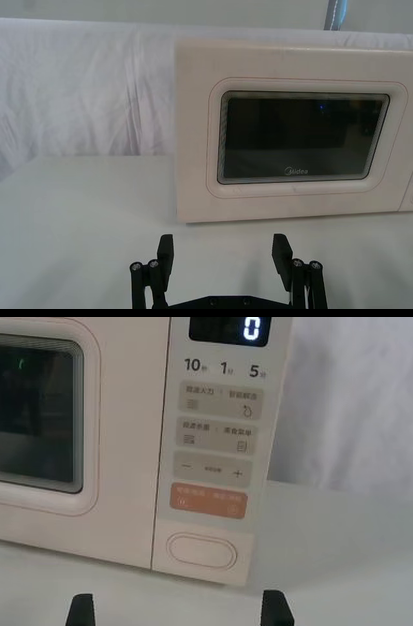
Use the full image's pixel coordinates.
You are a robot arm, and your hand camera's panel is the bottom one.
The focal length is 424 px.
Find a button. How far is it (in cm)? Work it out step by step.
Pixel: (204, 549)
Opposite edges: (166, 545), (236, 557)
Apparent span = sqrt((236 - 166)**2 + (557 - 545)**2) = 71 px
Real span ~ 5.8 cm
Distance from the camera = focal length * real span / apparent span = 424 * 5.8 / 71 = 34.6 cm
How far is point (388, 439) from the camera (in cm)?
62.3
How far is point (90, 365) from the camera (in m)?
0.311
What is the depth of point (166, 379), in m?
0.302
